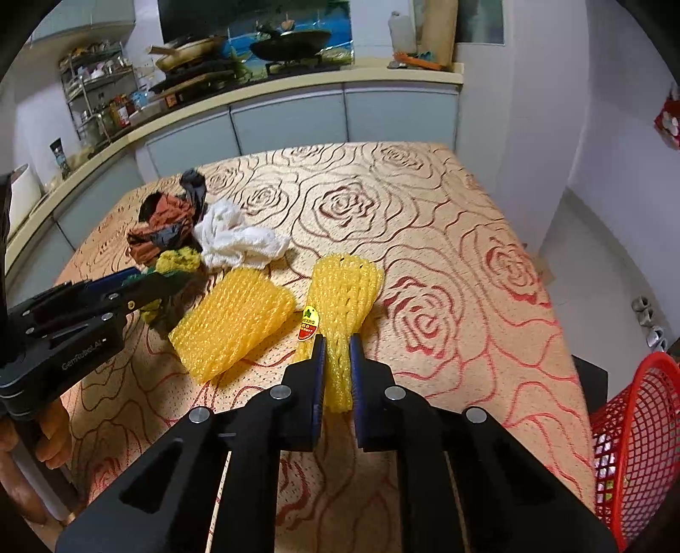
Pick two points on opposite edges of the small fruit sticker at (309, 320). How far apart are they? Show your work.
True span ≈ 1.9 cm
Edge pixels: (305, 341), (313, 307)
Span in the image = sqrt((313 - 305)^2 + (341 - 307)^2) = 35 px
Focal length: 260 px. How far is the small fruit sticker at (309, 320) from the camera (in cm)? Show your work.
Distance = focal length * true span / span in the image = 260 * 1.9 / 35 = 14.1 cm
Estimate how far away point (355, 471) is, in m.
0.10
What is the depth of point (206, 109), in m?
0.63
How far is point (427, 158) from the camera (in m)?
0.32
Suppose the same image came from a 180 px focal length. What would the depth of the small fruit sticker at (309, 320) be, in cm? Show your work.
Distance = focal length * true span / span in the image = 180 * 1.9 / 35 = 9.8 cm
